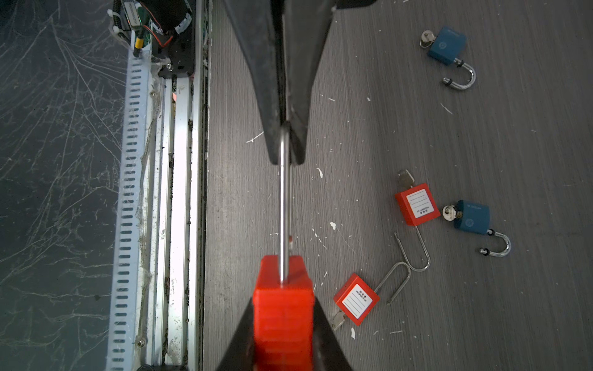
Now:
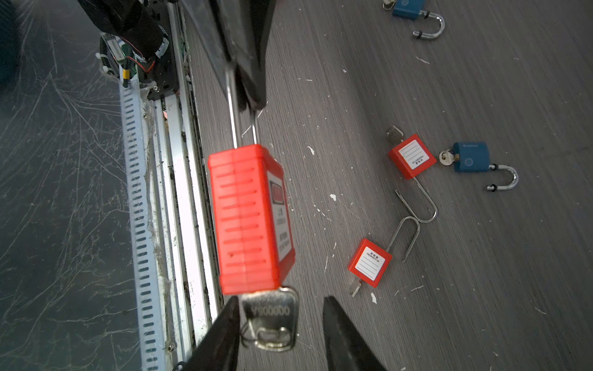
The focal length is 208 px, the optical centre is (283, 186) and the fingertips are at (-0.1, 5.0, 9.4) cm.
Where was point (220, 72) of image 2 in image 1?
[275, 134]
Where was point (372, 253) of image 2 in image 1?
[361, 292]
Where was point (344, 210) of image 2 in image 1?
[341, 241]
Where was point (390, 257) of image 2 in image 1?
[377, 299]
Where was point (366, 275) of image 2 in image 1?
[351, 311]
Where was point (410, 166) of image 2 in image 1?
[414, 214]
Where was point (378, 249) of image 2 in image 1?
[367, 289]
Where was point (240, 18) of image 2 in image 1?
[307, 87]
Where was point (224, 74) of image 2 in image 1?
[279, 136]
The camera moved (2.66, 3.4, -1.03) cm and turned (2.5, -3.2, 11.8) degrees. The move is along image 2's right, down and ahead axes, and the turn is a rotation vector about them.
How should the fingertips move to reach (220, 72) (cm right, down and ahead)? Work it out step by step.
Same point in image 1: (275, 134)
Lens distortion: small
Corrected for the turn = (275, 134) rotated by (-2.5, 3.2, -11.8) degrees = (277, 145)
Parallax in y = 145 - 72 = 73 px
Pixels from centre = 145 - 186 = -41 px
Depth = (focal length * move down - pixels from centre * move ahead) / parallax = (208 * 3.4 - (-41) * (-1.03)) / 73 = (707.2 - 42.23) / 73 = 664.97 / 73 = 9.1 cm
Right of the camera ~ -2.8 cm
Down from the camera ~ -4.7 cm
Offset = (right, down, depth) - fingertips = (-2.8, -4.7, 9.1) - (-0.1, 5.0, 9.4) = (-2.7, -9.7, -0.3) cm
Between the fingers? no
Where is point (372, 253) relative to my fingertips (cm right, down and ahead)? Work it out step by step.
Same point in image 1: (361, 292)
Lens distortion: small, but non-square pixels can throw off triangulation
Depth ~ 26.8 cm
Right of the camera ~ 11.5 cm
Down from the camera ~ 8.1 cm
Offset = (right, down, depth) - fingertips = (11.5, 8.1, 26.8) - (-0.1, 5.0, 9.4) = (11.6, 3.1, 17.4) cm
Between the fingers? no
